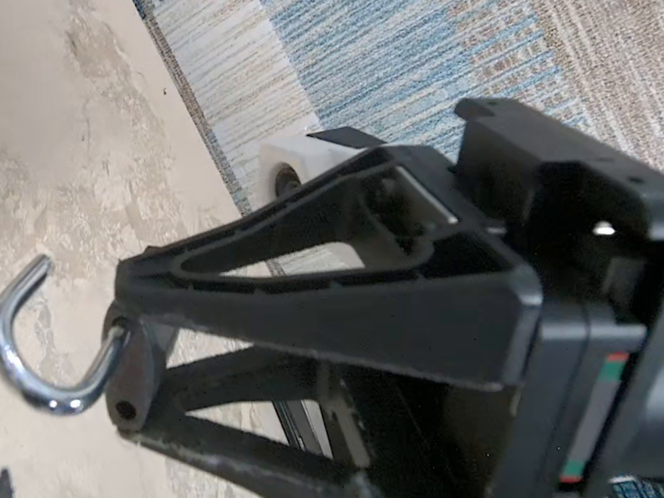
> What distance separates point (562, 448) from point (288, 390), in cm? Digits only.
6.8
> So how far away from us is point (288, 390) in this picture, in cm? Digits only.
16.7
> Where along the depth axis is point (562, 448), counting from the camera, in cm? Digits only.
12.7
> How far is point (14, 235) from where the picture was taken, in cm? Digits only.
28.0
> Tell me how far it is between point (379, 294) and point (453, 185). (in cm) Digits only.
4.2
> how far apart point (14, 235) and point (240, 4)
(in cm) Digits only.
37.6
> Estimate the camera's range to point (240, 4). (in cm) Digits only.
56.5
